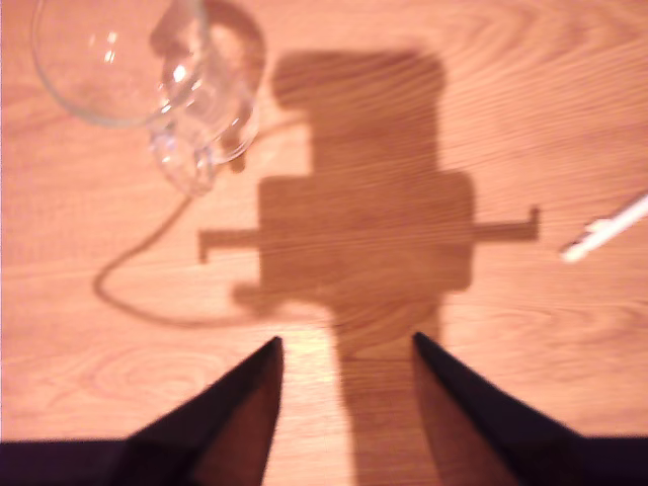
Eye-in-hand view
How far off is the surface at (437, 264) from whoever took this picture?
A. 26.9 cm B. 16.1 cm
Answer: A. 26.9 cm
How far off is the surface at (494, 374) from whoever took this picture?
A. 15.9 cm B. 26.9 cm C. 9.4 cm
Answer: B. 26.9 cm
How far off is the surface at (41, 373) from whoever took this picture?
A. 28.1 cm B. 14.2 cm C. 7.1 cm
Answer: A. 28.1 cm
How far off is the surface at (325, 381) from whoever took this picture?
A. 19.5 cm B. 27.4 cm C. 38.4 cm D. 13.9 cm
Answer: B. 27.4 cm
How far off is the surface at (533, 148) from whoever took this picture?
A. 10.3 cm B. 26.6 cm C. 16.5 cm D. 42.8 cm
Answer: B. 26.6 cm
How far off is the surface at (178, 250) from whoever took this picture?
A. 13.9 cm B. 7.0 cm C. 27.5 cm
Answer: C. 27.5 cm
